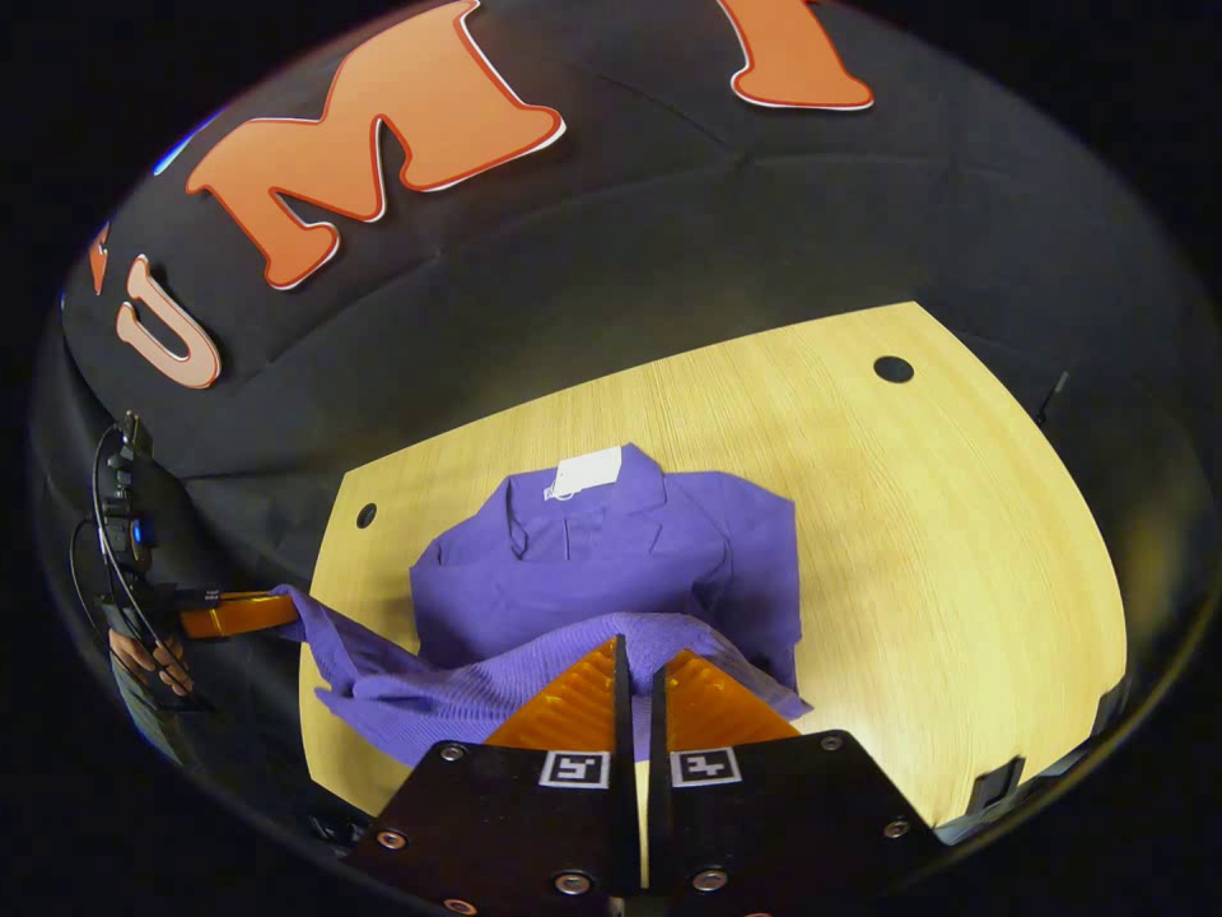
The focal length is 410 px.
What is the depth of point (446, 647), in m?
0.382
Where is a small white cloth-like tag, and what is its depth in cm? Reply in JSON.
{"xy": [591, 469], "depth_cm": 48.4}
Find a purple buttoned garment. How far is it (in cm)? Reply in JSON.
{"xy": [653, 562], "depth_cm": 38.7}
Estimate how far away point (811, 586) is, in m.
0.320
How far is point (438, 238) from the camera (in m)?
0.311
